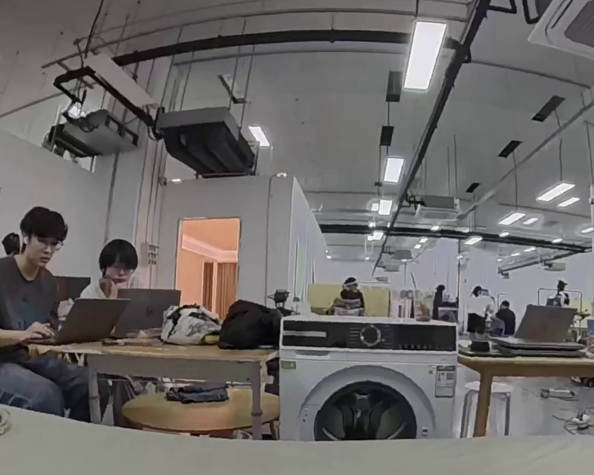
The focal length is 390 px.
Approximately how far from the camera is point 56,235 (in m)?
1.564

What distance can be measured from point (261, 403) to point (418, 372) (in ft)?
2.048

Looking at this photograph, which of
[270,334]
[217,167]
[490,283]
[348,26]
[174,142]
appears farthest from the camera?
[490,283]

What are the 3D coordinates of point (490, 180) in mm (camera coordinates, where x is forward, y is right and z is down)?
(8131, 4289, -1480)

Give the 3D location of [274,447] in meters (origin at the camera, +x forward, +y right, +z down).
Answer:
(0.753, -0.060, 0.447)

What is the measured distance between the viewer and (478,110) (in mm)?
6925

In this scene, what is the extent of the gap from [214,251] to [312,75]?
136.70 inches

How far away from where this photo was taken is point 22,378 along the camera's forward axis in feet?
4.088

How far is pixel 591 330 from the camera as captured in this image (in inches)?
49.46

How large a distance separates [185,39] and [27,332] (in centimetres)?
540.7

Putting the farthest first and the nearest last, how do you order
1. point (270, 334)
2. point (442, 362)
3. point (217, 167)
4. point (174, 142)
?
point (217, 167) → point (174, 142) → point (270, 334) → point (442, 362)

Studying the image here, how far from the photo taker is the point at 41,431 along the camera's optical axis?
0.743 meters

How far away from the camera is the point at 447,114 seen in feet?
23.770

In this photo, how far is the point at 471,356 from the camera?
3.609 feet

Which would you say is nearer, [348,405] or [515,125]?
[348,405]

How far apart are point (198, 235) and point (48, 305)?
5068 mm

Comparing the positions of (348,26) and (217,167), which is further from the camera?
(217,167)

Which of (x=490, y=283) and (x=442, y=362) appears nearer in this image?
(x=442, y=362)

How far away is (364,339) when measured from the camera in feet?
3.763

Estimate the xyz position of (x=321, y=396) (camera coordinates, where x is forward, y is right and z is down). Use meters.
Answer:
(1.136, 0.070, 0.492)

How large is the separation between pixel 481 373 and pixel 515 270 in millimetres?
7117

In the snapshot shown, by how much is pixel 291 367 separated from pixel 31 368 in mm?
1172

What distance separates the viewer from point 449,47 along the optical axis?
3.578m
